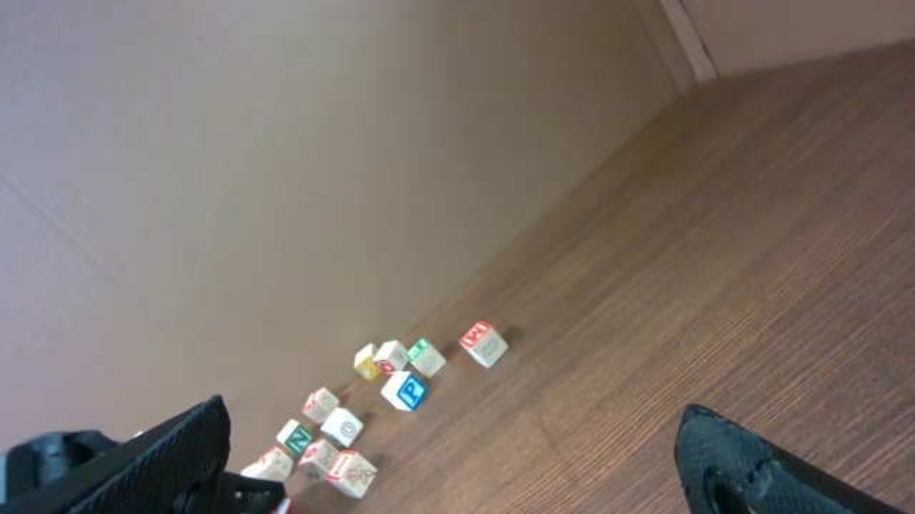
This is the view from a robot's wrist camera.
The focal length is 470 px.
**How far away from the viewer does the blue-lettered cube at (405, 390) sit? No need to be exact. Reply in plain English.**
Relative to the camera, the blue-lettered cube at (405, 390) sits at a depth of 49 cm.

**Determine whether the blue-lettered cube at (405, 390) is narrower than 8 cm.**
yes

